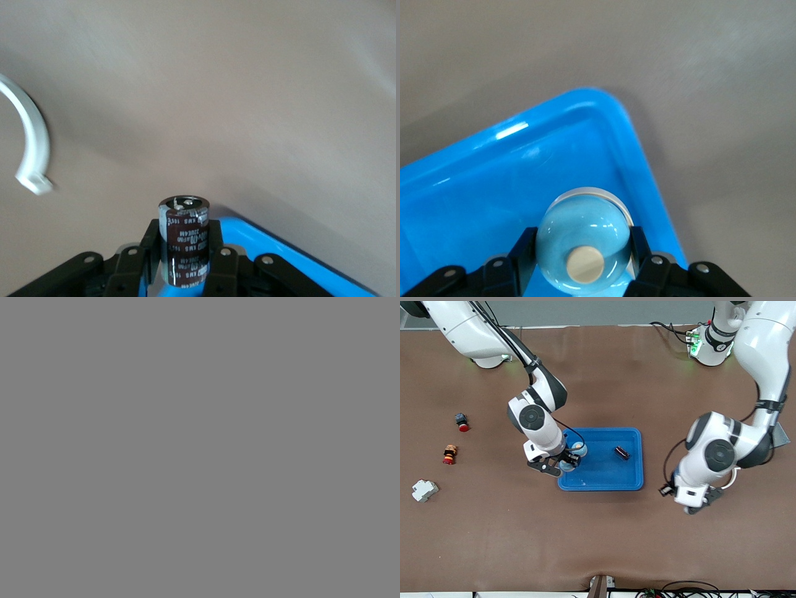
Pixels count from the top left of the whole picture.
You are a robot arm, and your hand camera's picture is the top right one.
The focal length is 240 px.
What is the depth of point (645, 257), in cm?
11.6
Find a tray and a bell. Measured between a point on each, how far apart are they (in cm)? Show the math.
Tray: at (644, 161), depth ~ 18.4 cm
Bell: at (581, 248), depth ~ 11.9 cm
Difference in the image plane ~ 5.9 cm
Depth difference = 18.4 - 11.9 = 6.5 cm
Straight-line distance = sqrt(difference in the image plane**2 + depth difference**2) = sqrt(5.9**2 + 6.5**2) = 8.8 cm
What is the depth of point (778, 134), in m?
0.198
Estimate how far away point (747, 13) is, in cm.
18.9
